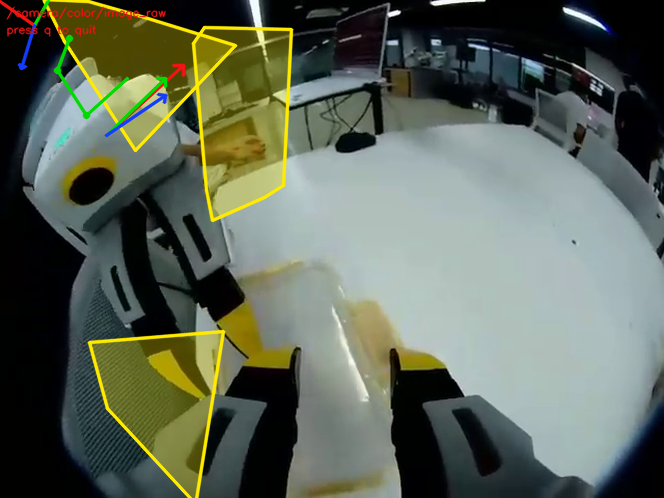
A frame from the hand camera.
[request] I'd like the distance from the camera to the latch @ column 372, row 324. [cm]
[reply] 20.9cm or so.
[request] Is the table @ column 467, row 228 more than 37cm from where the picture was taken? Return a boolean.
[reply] False
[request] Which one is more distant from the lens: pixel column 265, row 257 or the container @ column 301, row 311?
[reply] That would be pixel column 265, row 257.
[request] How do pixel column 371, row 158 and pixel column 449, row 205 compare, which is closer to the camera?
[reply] Pixel column 449, row 205 is in front.
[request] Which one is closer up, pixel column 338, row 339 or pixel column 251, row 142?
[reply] That's pixel column 338, row 339.
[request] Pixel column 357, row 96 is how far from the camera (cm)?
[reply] Its depth is about 249.8cm.
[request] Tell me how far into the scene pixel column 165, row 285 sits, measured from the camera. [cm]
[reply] Roughly 23.0cm from the viewpoint.
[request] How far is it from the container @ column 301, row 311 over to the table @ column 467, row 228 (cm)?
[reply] About 24.4cm apart.
